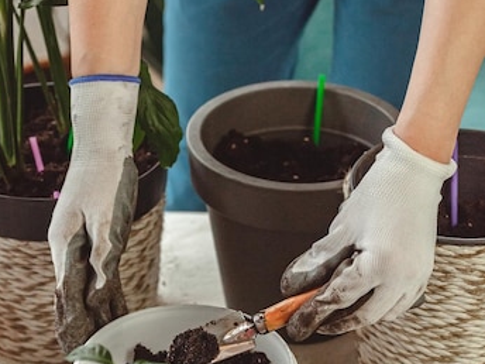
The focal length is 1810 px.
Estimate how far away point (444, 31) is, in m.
1.467
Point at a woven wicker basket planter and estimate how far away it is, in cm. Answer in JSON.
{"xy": [28, 263], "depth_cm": 165.7}
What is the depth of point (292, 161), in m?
1.805
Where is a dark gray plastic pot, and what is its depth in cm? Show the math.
Location: (261, 202)
Endpoints: (227, 304), (312, 83)
Apparent size = √((312 − 227)² + (304 − 83)²) = 237 px
Real size ≈ 22.4 cm
Distance = focal length × real size ÷ apparent size = 1810 × 22.4 ÷ 237 = 171.1 cm
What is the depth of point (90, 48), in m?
1.544
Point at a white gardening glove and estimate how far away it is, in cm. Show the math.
Location: (93, 208)
Endpoints: (76, 346), (107, 78)
Apparent size = √((107 − 76)² + (346 − 78)²) = 270 px
Real size ≈ 23.1 cm
Distance = focal length × real size ÷ apparent size = 1810 × 23.1 ÷ 270 = 154.9 cm
